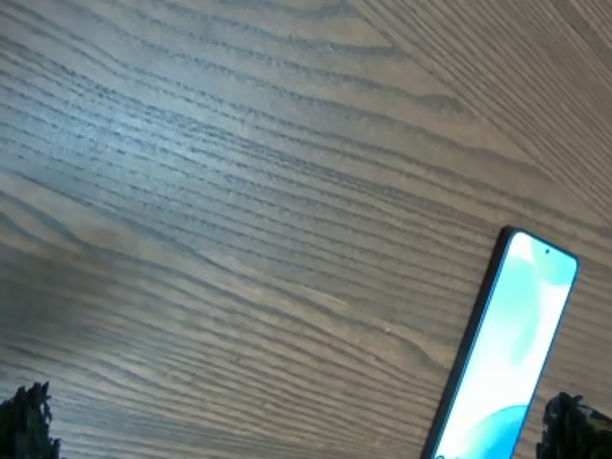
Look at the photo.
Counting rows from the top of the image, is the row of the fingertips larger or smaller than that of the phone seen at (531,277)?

larger

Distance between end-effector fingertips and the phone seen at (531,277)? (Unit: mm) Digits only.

260

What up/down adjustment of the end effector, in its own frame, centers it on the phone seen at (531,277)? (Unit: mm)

down: 86

